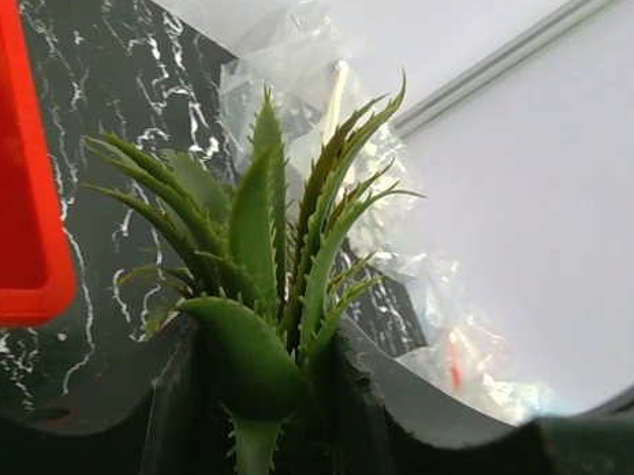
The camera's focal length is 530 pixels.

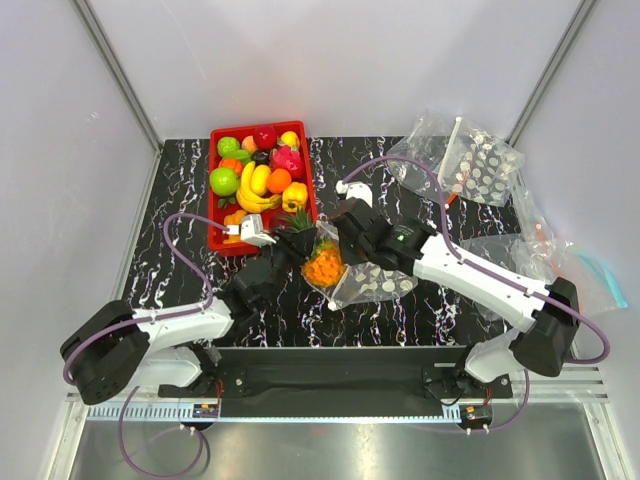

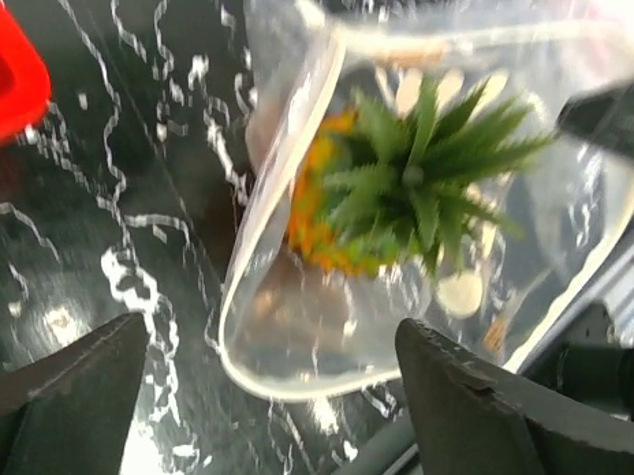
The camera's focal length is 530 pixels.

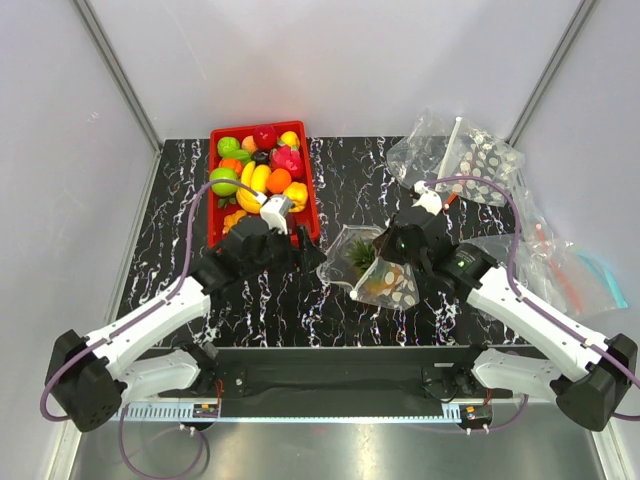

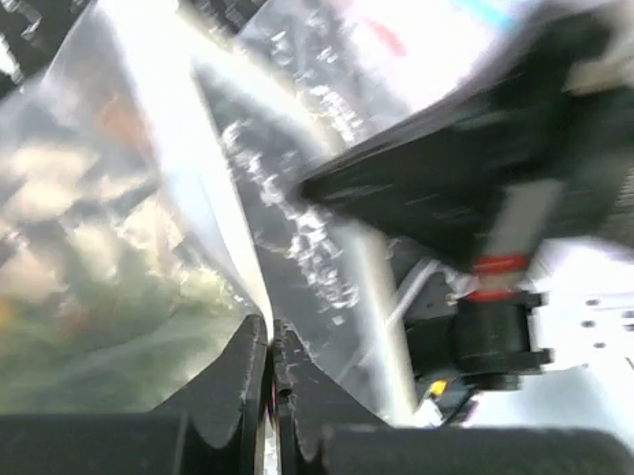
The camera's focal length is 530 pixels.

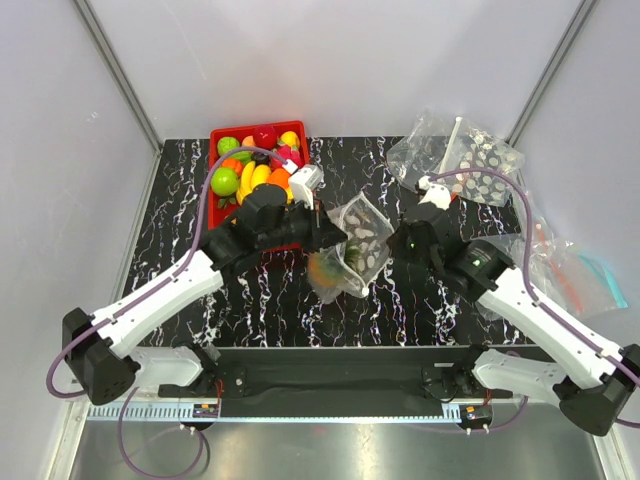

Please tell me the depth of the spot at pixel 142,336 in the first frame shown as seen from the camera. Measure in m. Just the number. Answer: 0.35
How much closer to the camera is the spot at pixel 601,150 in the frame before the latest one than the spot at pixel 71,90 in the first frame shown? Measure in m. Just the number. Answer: 0.24
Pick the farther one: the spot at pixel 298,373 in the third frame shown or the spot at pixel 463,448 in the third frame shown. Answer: spot at pixel 298,373 in the third frame shown
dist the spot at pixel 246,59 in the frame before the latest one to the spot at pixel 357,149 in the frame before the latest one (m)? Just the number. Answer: 0.36
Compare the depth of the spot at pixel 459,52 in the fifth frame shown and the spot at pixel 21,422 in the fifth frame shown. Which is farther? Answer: spot at pixel 459,52 in the fifth frame shown
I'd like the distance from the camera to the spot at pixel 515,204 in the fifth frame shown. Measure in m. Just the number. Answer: 0.19
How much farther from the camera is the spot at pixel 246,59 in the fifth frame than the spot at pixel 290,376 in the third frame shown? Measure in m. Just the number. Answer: 0.19
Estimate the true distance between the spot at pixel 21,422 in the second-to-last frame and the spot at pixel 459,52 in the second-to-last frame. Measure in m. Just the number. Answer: 0.69
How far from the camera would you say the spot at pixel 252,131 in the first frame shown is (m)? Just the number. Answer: 0.57
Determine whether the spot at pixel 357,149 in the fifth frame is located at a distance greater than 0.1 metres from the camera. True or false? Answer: true
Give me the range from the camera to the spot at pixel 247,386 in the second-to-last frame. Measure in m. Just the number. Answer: 0.09
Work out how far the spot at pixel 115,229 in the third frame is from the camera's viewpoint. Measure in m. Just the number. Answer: 0.30
